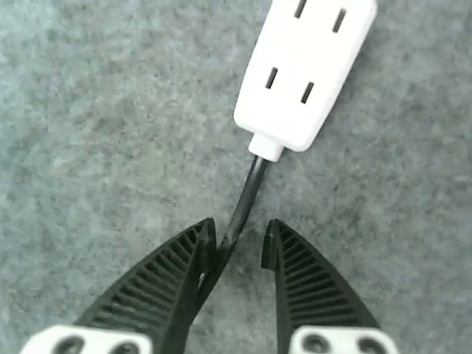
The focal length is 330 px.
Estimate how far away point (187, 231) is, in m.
0.12
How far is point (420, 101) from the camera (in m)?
0.12
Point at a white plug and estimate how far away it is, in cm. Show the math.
Position in the image: (310, 40)
Endpoints: (253, 50), (340, 88)
Size in the image = √((340 − 253)² + (88 − 50)²) = 95 px
Physical size ≈ 3.0 cm
Distance from the camera = focal length × physical size / size in the image = 330 × 3.0 / 95 = 10.4 cm
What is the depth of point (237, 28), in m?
0.13
